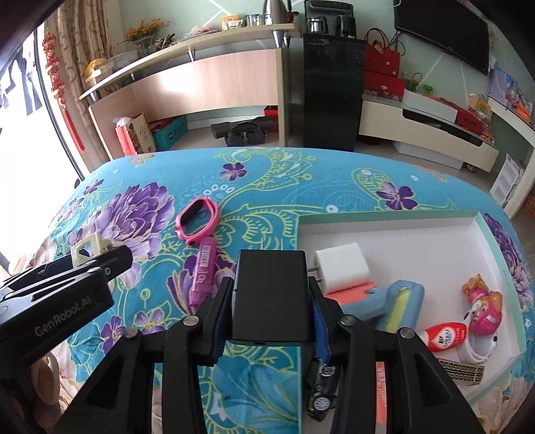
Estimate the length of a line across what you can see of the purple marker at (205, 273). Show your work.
Physical size ≈ 2.2 cm
Edge pixels: (193, 272), (214, 275)
Size in the image = √((214 − 193)² + (275 − 272)²) = 21 px
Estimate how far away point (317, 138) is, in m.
1.119
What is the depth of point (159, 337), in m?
0.068
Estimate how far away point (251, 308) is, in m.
0.091
